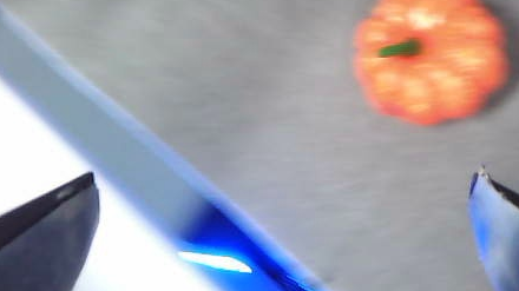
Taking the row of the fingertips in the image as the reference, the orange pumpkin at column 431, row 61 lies above it.
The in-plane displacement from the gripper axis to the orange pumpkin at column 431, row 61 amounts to 7.9 cm to the right and 2.1 cm down.
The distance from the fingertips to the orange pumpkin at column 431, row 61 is 18.0 cm.
